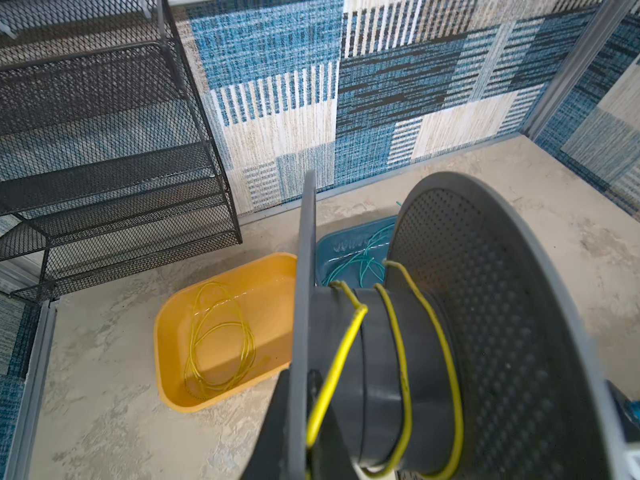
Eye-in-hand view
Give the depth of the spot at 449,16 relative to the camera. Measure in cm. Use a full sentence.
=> Looking through the camera, the spot at 449,16 is about 45.7 cm away.
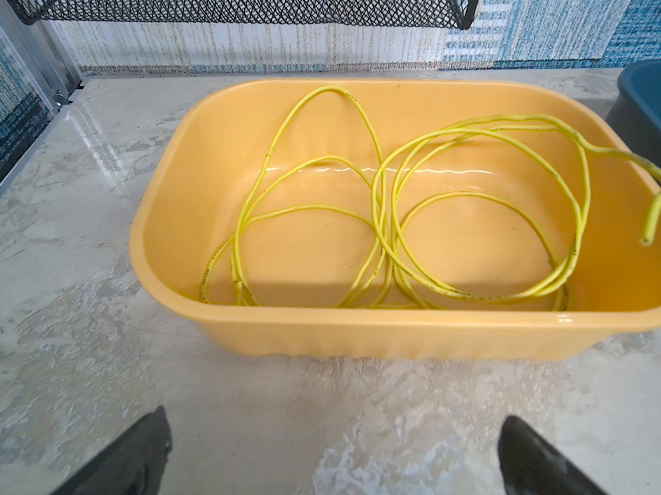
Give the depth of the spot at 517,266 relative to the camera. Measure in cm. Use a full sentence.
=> Looking through the camera, the spot at 517,266 is about 21.0 cm away.
